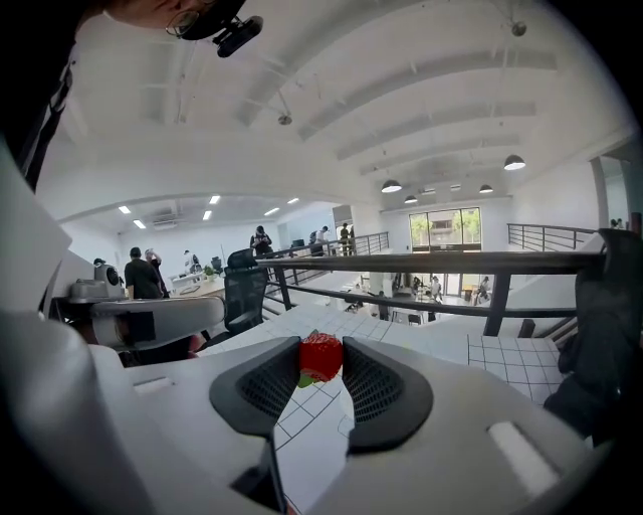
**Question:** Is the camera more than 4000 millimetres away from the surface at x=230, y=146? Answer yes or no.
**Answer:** no

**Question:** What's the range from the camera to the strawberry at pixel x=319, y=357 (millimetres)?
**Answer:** about 92 millimetres

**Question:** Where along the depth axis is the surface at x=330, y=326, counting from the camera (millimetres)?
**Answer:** about 639 millimetres

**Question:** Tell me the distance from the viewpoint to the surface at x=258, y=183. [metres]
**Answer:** about 2.629 metres

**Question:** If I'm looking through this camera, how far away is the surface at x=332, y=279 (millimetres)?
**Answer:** about 3983 millimetres

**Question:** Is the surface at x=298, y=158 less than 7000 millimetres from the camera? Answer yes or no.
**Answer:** yes

